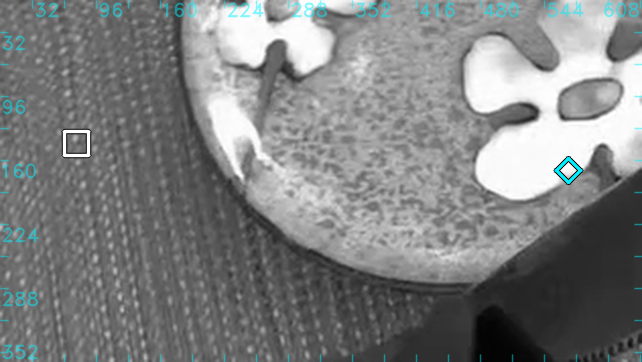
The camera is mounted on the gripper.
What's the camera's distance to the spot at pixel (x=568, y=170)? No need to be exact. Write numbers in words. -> Two hundred five millimetres.
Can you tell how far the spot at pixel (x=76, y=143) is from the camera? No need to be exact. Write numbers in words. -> Two hundred ninety-one millimetres.
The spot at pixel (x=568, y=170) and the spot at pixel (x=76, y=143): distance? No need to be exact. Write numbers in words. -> One hundred ninety-seven millimetres.
